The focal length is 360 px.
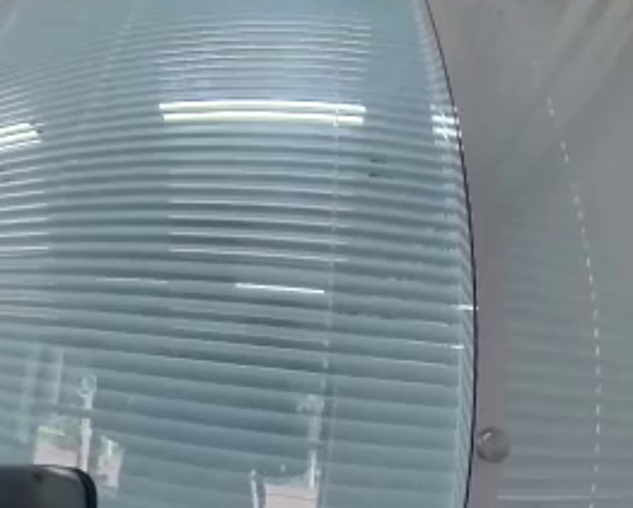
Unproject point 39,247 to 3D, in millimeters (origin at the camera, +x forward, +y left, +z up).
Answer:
(399, 355, 26)

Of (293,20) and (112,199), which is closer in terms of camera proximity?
(112,199)

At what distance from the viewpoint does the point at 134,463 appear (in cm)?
30.4

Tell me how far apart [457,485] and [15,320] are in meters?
0.552

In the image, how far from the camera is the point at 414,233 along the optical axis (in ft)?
1.444

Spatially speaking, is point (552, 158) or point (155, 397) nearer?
point (155, 397)

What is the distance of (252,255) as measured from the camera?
415 mm

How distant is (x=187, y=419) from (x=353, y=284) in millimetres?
233

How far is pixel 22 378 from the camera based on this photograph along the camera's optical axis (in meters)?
0.327

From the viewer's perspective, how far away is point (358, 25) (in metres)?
0.600

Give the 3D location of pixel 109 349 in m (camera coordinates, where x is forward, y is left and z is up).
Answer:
(0.353, 0.229, -0.099)

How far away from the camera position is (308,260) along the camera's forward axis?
0.418m

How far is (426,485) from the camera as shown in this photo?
0.323m

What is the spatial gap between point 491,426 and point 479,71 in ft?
1.663

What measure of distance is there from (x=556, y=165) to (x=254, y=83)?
1.413ft

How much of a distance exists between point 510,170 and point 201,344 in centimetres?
44.7

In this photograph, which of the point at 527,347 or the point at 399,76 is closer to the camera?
the point at 527,347

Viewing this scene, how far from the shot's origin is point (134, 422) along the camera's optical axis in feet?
1.060

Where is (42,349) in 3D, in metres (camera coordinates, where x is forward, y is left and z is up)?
(0.345, 0.322, -0.100)

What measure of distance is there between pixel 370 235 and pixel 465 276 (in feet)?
0.381

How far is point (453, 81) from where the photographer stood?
54.9 centimetres
